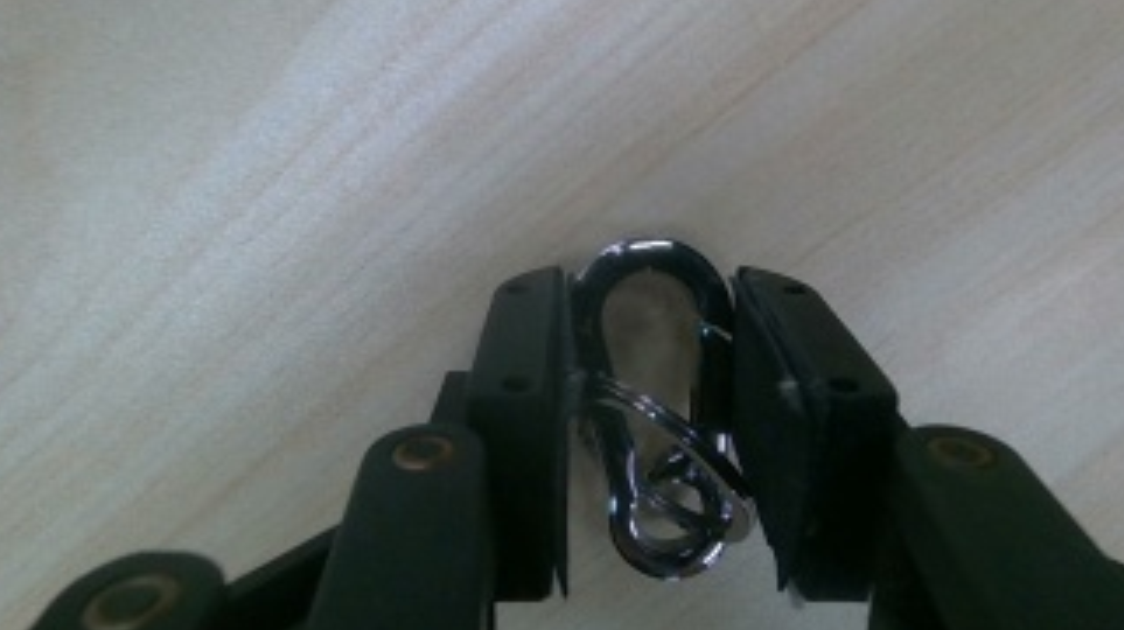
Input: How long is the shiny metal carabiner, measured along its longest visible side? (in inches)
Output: 1.7
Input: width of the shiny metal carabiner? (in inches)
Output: 0.7
